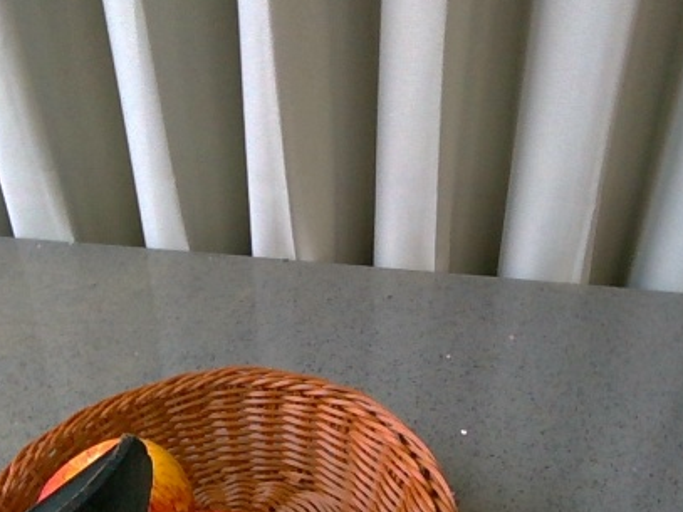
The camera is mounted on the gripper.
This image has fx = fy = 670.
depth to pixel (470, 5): 56.6 centimeters
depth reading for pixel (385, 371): 52.6 centimeters
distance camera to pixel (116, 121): 70.5 centimeters
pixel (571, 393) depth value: 50.2 centimeters
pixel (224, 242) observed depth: 73.6 centimeters
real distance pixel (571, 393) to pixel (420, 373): 11.7 centimeters
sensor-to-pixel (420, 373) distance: 52.6 centimeters
